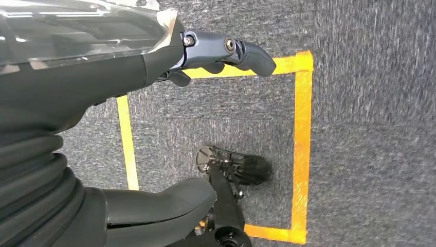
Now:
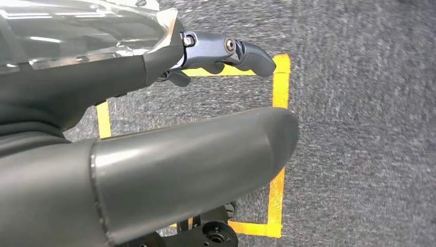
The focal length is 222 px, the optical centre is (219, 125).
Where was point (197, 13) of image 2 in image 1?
[214, 13]
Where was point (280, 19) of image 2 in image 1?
[301, 14]
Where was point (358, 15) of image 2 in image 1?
[391, 4]
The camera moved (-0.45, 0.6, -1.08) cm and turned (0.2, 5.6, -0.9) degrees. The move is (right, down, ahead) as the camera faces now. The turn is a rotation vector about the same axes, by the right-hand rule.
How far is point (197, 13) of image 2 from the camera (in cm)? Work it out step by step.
Same point in image 1: (214, 13)
Lens distortion: small
With the camera's turn undone = (214, 13) rotated by (-0.2, -5.6, 0.9) degrees = (194, 13)
Disparity in x = 194 − 197 = -3 px, too small to triangulate
Estimated depth ≈ 37.7 cm
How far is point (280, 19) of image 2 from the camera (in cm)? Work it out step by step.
Same point in image 1: (301, 14)
Lens distortion: small
With the camera's turn undone = (301, 14) rotated by (-0.2, -5.6, 0.9) degrees = (279, 19)
Disparity in x = 279 − 280 = -1 px, too small to triangulate
Estimated depth ≈ 36.5 cm
